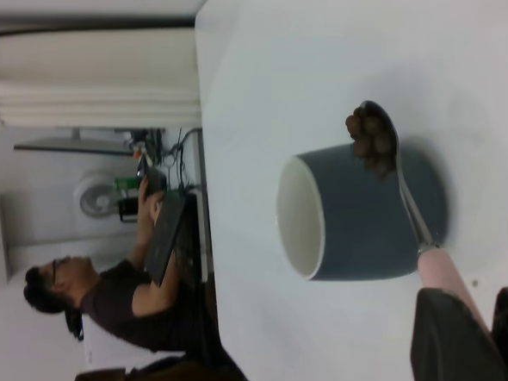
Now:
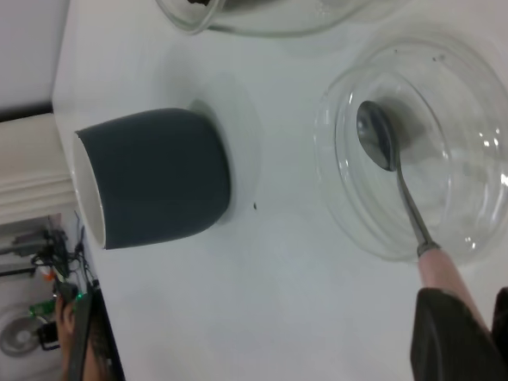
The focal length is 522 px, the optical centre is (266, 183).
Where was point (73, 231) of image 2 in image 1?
[175, 131]
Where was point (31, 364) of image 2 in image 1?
[106, 226]
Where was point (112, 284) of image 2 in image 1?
[227, 220]
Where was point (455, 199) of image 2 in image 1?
out of view
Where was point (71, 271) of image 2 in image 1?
[164, 163]
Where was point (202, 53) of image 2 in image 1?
[454, 97]
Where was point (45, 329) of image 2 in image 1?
[126, 204]
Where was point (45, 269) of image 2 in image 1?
[134, 147]
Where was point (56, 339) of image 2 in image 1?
[134, 214]
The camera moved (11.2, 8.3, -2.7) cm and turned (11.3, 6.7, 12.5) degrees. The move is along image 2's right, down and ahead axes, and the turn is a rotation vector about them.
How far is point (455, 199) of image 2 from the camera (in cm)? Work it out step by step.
Same point in image 1: out of view, so can't triangulate
Estimated depth ≈ 19.9 cm
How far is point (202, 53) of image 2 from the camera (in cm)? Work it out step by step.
Same point in image 1: (454, 97)
Lens distortion: small
Corrected for the turn = (454, 97) rotated by (-11.3, -6.7, -12.5) degrees = (374, 171)
Shift in x = 374 − 202 = 172 px
Pixels from centre = 374 − 266 = 108 px
Depth = (focal length × move right − pixels from centre × move ahead) ÷ shift = (522 × 11.2 − 108 × (-2.7)) ÷ 172 = (5846.4 − (-291.6)) ÷ 172 = 6138 ÷ 172 = 35.7 cm
